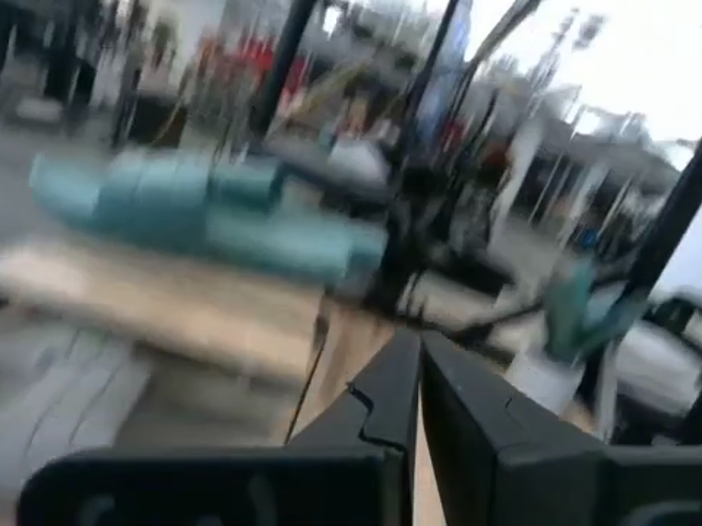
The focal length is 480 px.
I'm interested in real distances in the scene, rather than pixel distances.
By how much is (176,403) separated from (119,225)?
0.139m

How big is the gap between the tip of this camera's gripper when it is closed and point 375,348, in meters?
0.453

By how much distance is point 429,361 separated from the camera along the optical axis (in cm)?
8.9

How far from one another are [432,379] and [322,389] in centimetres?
38.7

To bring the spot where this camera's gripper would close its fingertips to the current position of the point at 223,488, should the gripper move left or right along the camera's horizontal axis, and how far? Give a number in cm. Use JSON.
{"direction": "left", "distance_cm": 2.6}

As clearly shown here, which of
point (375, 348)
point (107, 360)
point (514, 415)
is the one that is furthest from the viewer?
point (375, 348)

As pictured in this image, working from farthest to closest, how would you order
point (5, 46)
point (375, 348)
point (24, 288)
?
point (5, 46) → point (375, 348) → point (24, 288)

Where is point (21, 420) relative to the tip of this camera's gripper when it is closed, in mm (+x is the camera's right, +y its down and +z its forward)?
(-238, 86, 219)

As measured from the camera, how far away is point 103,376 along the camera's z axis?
15.02 inches

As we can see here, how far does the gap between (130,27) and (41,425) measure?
3.834m

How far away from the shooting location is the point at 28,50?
351.0cm

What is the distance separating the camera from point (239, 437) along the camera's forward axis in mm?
349

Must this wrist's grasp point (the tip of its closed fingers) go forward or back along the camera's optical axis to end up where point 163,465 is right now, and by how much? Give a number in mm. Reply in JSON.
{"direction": "back", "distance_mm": 73}

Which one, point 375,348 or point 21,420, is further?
point 375,348

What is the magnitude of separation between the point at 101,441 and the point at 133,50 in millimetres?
3832

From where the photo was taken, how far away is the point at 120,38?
11.401ft

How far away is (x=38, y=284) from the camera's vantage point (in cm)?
27.7

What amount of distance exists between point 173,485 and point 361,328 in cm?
55.2

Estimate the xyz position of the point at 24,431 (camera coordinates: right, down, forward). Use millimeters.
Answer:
(-216, 112, 320)

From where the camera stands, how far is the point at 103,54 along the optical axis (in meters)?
3.521

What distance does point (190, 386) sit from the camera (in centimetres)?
38.1

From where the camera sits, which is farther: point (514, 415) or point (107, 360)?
point (107, 360)

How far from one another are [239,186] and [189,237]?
0.060 metres

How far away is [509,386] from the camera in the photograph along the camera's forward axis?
0.245 feet

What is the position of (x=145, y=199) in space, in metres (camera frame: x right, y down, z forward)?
(-0.150, -0.046, 0.354)

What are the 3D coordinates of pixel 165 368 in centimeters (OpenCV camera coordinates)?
(-15.1, 8.7, 39.4)

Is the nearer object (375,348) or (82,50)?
(375,348)
